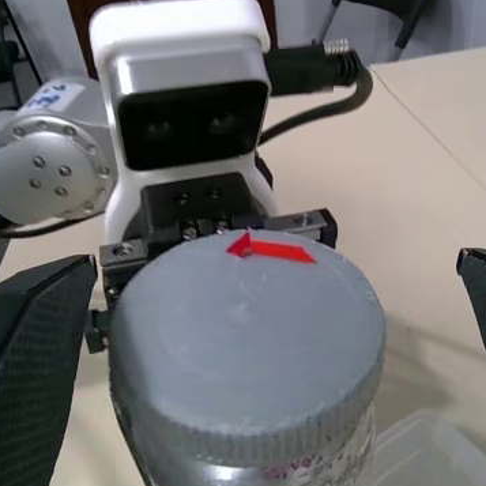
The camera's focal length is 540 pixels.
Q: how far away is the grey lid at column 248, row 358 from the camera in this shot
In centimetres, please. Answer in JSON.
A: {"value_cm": 8.2}
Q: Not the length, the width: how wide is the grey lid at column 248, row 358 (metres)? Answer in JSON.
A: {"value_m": 0.045}
